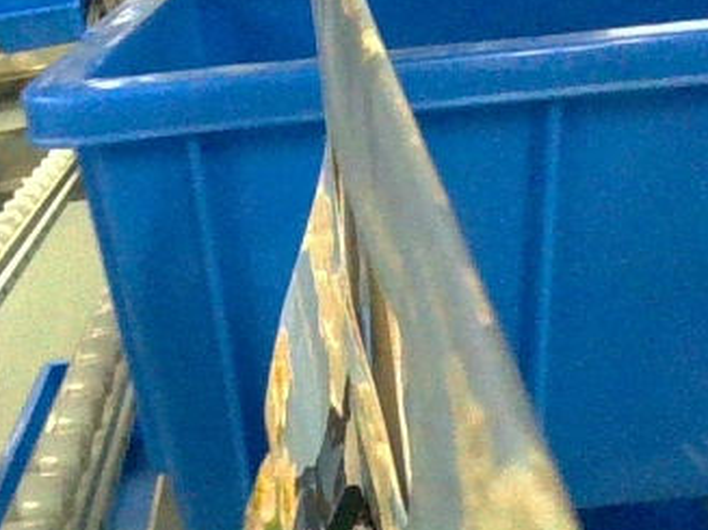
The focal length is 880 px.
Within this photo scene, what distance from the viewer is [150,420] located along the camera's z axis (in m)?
0.301

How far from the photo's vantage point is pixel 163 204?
10.30 inches

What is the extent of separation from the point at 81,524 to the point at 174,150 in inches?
8.94

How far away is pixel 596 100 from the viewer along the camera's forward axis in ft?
0.825

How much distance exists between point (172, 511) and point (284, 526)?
0.621 ft

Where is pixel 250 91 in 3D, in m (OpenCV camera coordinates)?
(-0.029, -0.048, 0.243)

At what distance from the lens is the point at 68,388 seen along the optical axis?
0.506m

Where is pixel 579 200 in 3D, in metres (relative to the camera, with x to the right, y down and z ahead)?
(0.066, -0.019, 0.264)

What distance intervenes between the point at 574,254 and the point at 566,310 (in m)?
0.020

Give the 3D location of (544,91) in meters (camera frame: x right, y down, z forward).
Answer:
(0.051, -0.047, 0.244)

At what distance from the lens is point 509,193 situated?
0.262 meters

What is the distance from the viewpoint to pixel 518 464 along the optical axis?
0.061 metres

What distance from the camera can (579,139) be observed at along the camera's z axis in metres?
0.256

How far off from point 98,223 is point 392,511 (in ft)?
0.666

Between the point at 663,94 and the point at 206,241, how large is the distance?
0.137m

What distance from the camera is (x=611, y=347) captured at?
28.8cm

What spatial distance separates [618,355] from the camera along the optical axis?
29.0cm

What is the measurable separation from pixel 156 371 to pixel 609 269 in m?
0.148
